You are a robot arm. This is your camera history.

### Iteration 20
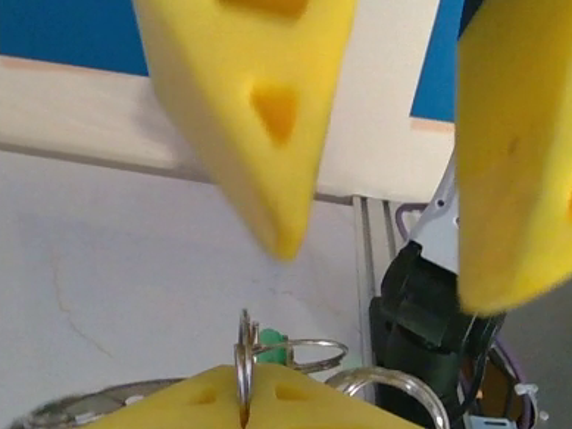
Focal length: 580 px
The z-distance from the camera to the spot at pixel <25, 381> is 0.467 metres.
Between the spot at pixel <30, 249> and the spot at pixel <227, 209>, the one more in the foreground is the spot at pixel <30, 249>.

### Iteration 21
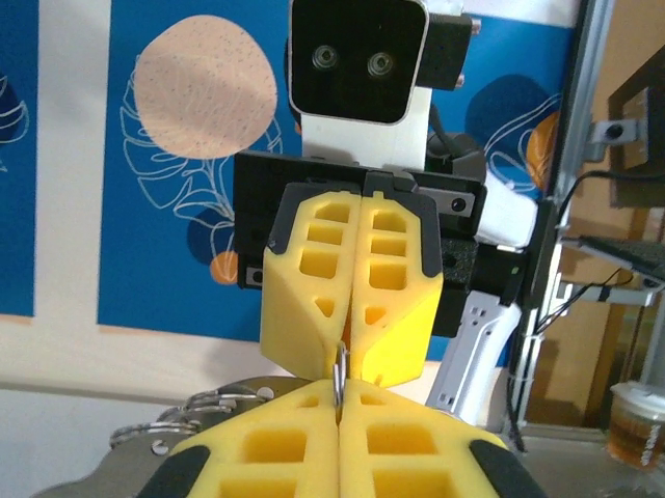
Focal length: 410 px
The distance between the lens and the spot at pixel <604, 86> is 0.768 metres.
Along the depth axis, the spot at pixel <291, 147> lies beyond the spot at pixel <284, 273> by 0.594 metres.

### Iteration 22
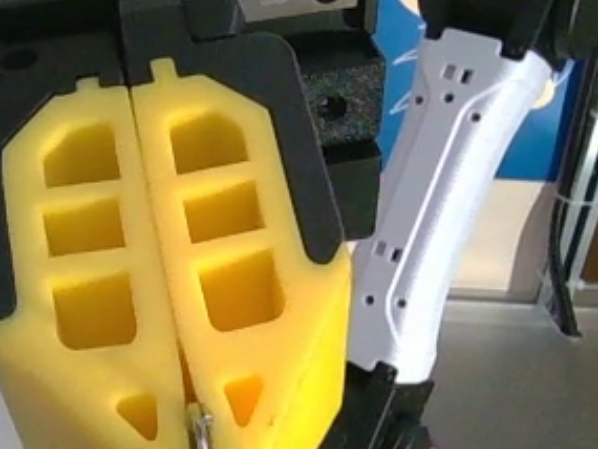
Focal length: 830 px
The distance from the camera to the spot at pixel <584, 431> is 0.682 metres.
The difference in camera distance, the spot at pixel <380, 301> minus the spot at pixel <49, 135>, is 0.346 metres.
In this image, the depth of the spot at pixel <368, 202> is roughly 0.178 metres.

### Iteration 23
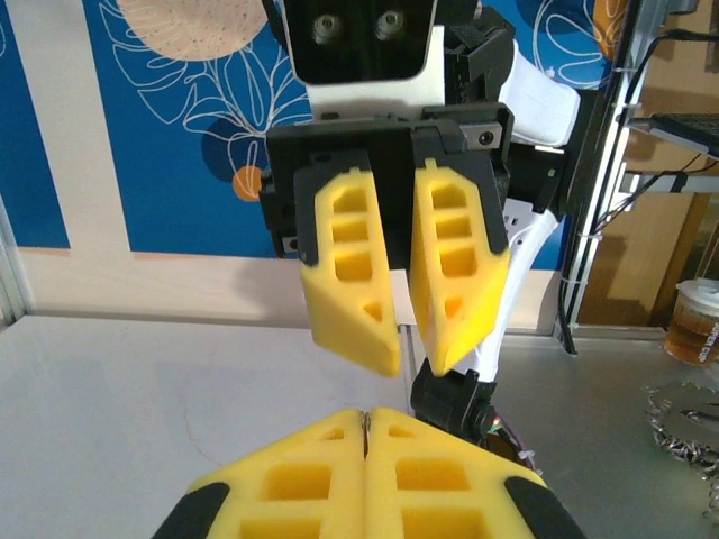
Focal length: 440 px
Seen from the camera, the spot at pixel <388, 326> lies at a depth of 0.119 metres.
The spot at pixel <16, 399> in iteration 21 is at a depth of 0.698 metres.
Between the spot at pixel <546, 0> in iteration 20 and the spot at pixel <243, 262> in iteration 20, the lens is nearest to the spot at pixel <546, 0> in iteration 20.
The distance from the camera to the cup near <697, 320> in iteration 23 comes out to 0.718 metres.
